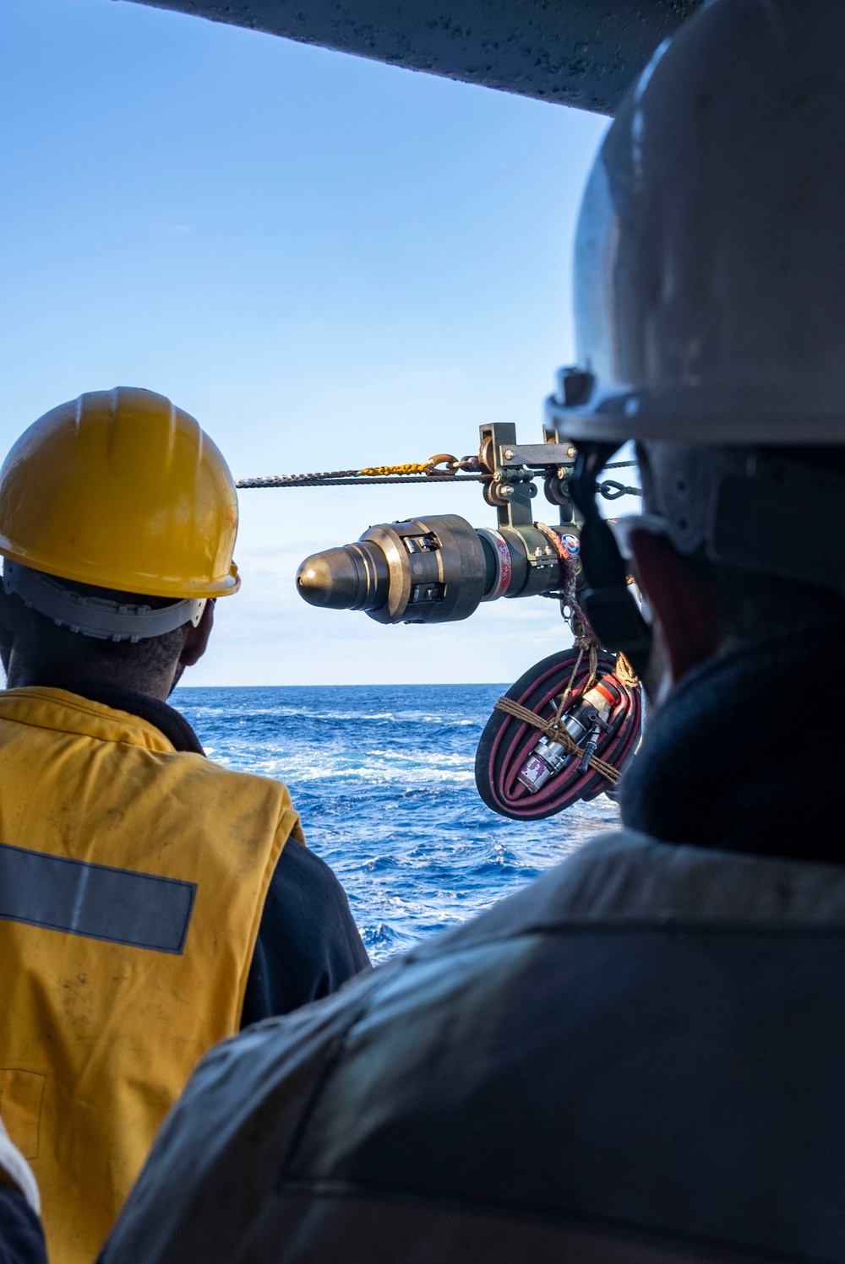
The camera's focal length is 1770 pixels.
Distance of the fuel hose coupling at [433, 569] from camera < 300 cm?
No.

